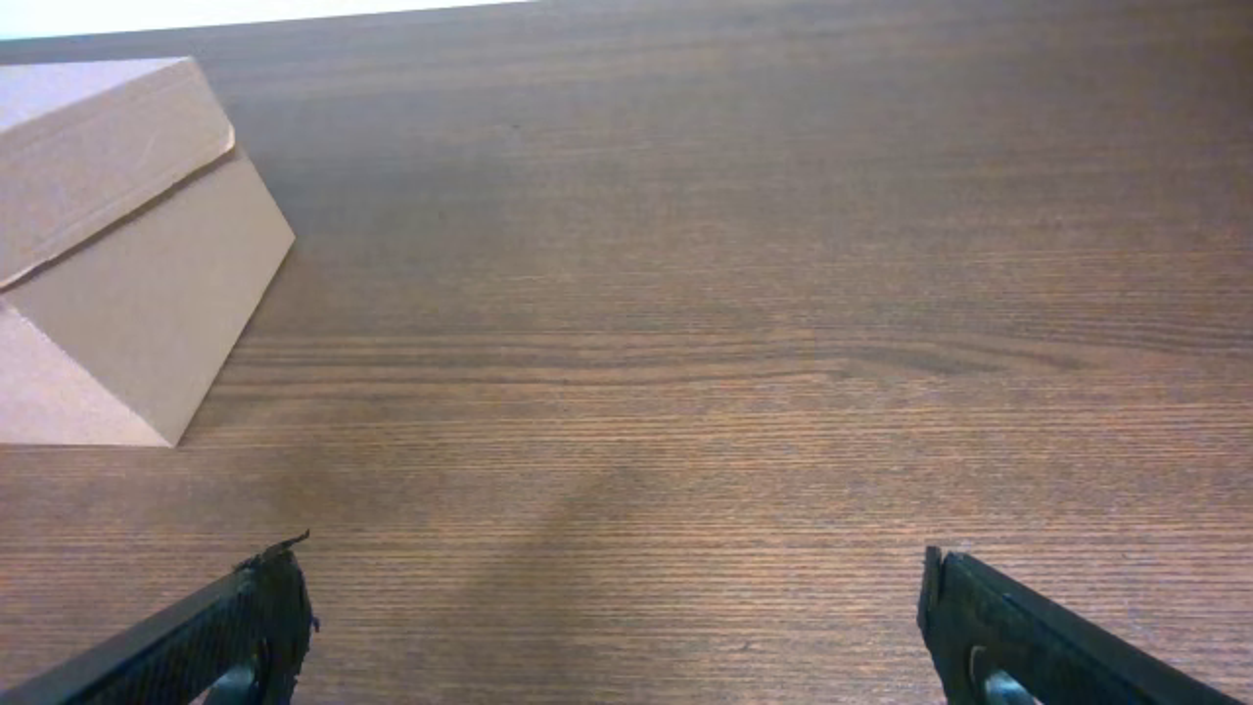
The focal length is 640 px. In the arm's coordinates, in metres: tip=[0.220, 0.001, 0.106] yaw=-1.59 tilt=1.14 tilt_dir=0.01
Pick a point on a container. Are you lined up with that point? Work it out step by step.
Container: at (118, 234)
Spot straight below the gripper: below the image
Error right in the image: about -0.188 m
Error up in the image: about 0.146 m
Image right, in the arm's axes = (cos(yaw), sin(yaw)) = (cos(-1.59), sin(-1.59)) = (-0.019, -1.000)
Image up, in the arm's axes = (-sin(yaw), cos(yaw)) = (1.000, -0.019)
Move = error right * image right + error up * image up = -0.188 * (-0.019, -1.000) + 0.146 * (1.000, -0.019) = (0.150, 0.185) m
New position = tip + move = (0.220, 0.001) + (0.150, 0.185) = (0.370, 0.186) m
Distance to move = sqrt(0.150^2 + 0.185^2) = 0.238 m
Lined up (within 0.02 m)? 0.238 >= 0.02, so no
